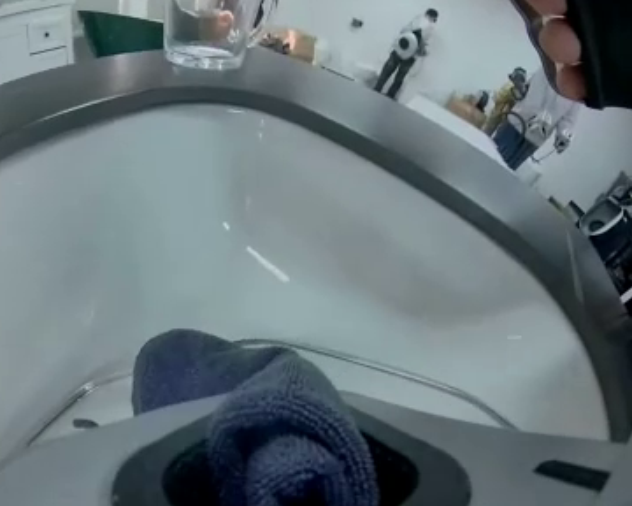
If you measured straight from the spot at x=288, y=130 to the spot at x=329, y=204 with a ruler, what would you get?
5.6 cm
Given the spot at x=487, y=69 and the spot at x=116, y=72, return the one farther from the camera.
the spot at x=487, y=69
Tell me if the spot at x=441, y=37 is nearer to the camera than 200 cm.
no
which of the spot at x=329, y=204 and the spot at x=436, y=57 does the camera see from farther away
the spot at x=436, y=57
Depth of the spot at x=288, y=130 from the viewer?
16.4 cm
